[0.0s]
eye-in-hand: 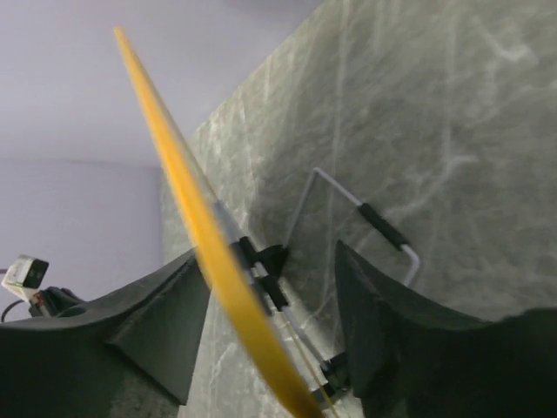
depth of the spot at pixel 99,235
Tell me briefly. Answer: Maybe 89 cm.
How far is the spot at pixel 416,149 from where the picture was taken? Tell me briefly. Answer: Estimated at 25 cm.
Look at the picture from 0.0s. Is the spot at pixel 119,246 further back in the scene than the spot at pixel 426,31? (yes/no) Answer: yes
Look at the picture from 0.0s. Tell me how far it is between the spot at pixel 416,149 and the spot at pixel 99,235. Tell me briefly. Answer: I get 87 cm.
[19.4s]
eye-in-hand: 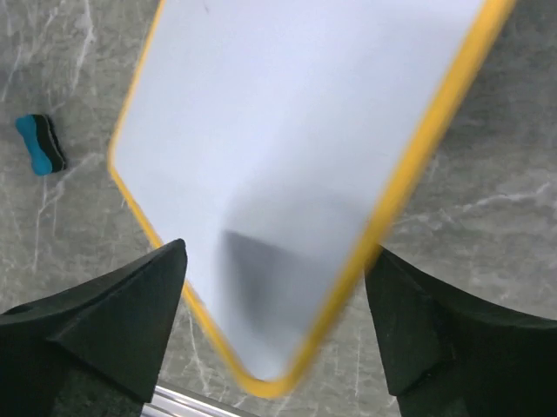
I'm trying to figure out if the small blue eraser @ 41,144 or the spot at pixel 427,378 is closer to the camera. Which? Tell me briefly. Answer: The spot at pixel 427,378, by the look of it.
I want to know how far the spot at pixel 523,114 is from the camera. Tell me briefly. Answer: Approximately 25 cm.
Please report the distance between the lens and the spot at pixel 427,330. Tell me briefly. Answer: Maybe 8 cm.
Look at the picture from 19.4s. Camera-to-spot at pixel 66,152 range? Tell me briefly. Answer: Roughly 42 cm.
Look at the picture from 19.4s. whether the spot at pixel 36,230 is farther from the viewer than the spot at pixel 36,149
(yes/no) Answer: yes
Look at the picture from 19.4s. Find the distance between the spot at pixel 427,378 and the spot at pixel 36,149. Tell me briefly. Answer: It comes to 47 cm.
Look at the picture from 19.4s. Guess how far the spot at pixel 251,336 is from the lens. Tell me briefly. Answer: Looks like 15 cm.
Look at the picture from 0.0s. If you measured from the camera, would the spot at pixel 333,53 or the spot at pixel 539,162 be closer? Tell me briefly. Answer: I'd say the spot at pixel 539,162.
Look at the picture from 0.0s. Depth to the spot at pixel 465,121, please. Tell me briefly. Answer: About 22 cm.
